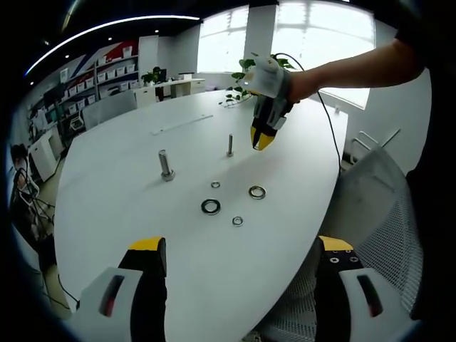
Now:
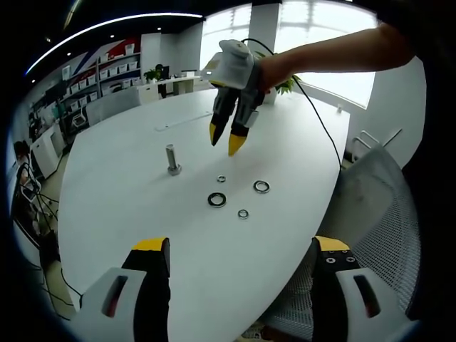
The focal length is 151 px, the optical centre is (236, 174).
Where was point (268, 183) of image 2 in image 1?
[264, 188]
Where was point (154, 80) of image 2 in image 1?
[152, 82]
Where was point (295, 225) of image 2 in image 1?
[292, 232]
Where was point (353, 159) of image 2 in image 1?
[352, 161]
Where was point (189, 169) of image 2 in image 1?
[182, 175]
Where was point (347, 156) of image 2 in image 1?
[345, 157]
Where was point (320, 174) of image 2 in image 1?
[319, 178]
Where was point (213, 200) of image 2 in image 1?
[207, 207]
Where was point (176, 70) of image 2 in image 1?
[173, 73]
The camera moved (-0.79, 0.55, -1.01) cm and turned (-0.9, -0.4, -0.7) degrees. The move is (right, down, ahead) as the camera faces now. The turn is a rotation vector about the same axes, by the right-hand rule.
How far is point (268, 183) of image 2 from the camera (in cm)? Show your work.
Match in image 1: (264, 188)
Lens distortion: small
Corrected for the turn = (264, 188) rotated by (0.9, 0.4, 0.7) degrees = (265, 186)
Parallax in x = 265 - 268 = -3 px, too small to triangulate
Depth ~ 31.5 cm
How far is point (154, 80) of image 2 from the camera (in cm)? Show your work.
Match in image 1: (152, 82)
Lens distortion: too large to triangulate
Depth ~ 225.4 cm
